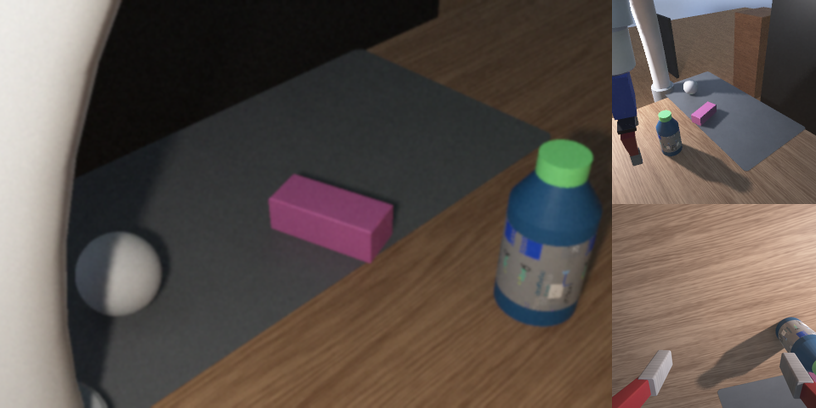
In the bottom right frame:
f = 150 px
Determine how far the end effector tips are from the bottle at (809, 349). approximately 0.144 meters
